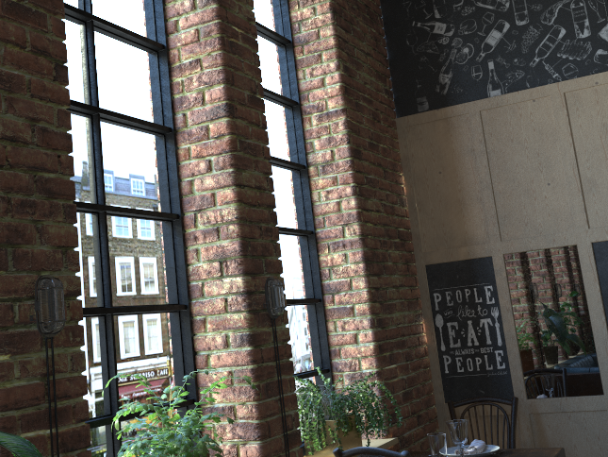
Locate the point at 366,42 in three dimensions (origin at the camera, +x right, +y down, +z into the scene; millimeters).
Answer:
(353, -1055, 4698)

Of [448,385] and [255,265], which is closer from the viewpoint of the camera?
[255,265]

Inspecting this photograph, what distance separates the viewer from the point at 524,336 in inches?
181

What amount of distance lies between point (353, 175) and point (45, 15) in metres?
2.22

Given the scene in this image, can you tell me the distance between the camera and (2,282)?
6.45ft

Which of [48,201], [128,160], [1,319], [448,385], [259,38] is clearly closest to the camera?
[1,319]

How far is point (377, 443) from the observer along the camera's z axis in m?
3.94

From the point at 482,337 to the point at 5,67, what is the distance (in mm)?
3296

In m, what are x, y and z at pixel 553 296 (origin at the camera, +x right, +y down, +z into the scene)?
(1.32, 0.35, 4.53)

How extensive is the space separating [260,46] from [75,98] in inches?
60.9

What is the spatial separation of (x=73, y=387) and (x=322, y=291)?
2.20 meters

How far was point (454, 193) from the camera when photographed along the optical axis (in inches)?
188

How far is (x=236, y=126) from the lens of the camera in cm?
314

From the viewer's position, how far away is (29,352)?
6.62 ft

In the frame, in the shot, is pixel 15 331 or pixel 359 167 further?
pixel 359 167

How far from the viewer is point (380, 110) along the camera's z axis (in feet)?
15.5

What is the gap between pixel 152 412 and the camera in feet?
9.34

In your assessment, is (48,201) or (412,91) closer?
(48,201)

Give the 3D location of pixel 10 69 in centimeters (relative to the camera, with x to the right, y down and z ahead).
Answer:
(-76, -41, 209)

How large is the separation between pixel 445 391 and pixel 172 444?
2.54 metres

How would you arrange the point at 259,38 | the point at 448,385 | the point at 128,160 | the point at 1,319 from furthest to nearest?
the point at 448,385 → the point at 259,38 → the point at 128,160 → the point at 1,319

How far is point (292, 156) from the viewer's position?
426 centimetres

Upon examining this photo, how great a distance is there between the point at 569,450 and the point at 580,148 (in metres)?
1.56
